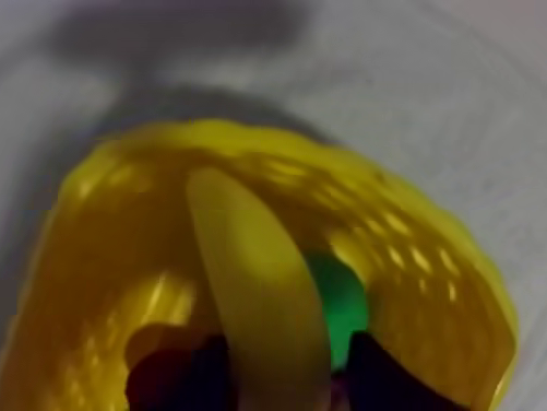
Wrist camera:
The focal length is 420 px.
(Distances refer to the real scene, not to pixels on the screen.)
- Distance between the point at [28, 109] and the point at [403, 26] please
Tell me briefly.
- Roughly 267 mm.
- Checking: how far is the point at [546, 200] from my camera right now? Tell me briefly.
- Somewhere near 286 mm.
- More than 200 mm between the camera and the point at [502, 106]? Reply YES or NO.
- YES.
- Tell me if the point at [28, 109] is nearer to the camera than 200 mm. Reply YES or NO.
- NO.
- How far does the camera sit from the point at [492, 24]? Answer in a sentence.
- The depth is 251 mm.
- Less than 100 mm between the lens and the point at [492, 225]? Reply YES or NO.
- NO.
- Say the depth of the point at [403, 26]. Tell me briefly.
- Depth: 268 mm.
